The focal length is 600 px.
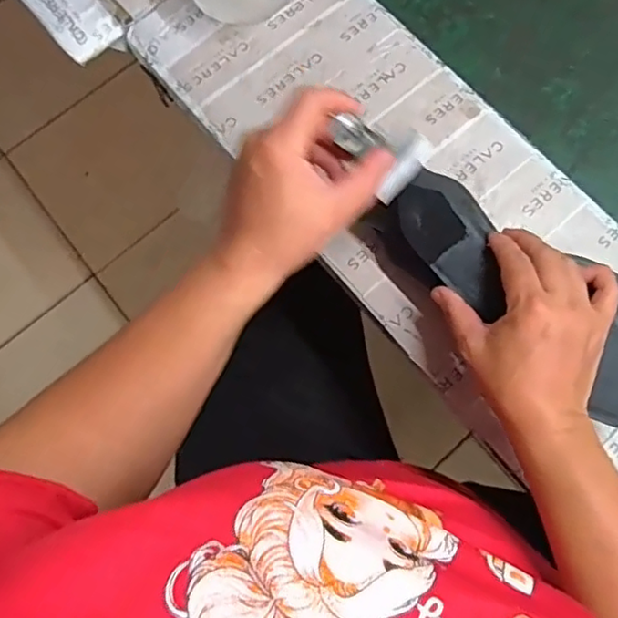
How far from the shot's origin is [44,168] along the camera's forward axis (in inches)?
57.89

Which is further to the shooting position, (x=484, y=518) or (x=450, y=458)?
(x=450, y=458)

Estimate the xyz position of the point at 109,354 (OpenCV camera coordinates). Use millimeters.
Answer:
(-119, 25, 383)

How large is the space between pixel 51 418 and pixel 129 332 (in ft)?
0.215

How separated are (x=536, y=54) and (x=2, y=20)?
55.04 inches

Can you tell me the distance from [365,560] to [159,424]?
17.9 centimetres

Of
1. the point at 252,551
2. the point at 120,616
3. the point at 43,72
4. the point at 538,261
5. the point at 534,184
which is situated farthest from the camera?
the point at 43,72

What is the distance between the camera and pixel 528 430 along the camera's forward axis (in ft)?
1.196

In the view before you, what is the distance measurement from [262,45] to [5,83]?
3.895ft

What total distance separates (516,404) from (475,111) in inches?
10.28

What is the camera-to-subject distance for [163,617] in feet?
0.751

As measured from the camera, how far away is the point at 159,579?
24.0 cm

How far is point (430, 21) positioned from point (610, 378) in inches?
15.53

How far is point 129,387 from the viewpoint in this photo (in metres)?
0.384

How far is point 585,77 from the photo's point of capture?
545mm

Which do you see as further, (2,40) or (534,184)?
(2,40)

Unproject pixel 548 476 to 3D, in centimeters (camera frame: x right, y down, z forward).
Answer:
(14.1, 9.7, 35.7)

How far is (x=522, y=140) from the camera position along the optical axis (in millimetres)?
487

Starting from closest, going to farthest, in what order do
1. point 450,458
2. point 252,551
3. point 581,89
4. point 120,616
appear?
1. point 120,616
2. point 252,551
3. point 581,89
4. point 450,458

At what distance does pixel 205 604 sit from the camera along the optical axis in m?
0.236

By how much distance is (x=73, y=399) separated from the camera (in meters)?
0.382

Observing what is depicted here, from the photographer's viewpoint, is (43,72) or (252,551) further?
(43,72)

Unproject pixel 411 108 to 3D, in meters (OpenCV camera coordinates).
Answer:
(0.089, -0.173, 0.499)
